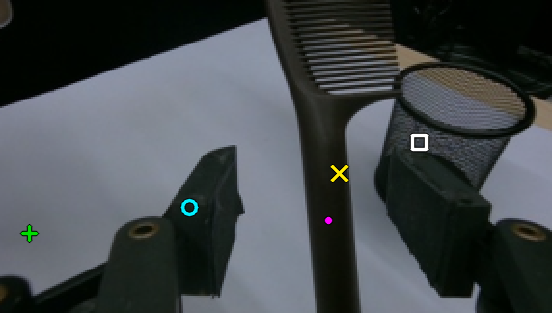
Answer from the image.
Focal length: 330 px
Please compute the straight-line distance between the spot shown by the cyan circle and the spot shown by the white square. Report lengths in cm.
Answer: around 18.3 centimetres
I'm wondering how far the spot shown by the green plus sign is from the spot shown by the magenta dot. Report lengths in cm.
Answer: around 25.8 centimetres
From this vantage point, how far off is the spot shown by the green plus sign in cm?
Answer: around 26.5 centimetres
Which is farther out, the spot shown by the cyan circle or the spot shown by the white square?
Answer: the spot shown by the white square
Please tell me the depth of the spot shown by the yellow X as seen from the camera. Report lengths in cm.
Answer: around 13.1 centimetres
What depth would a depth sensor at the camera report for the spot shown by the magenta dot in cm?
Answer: around 13.0 centimetres
